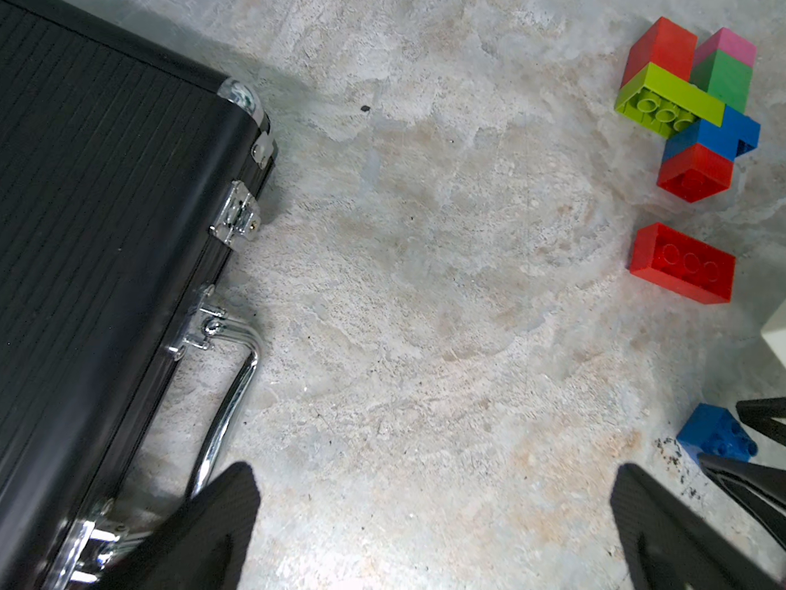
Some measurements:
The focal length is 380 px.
Would tapping the blue lego brick at [711, 434] from the right move it closer to the middle of the image?
A) no B) yes
B)
If this photo were flipped upside down, would the blue lego brick at [711, 434] appear below the red lego brick at [673, 259]?
A) yes B) no
B)
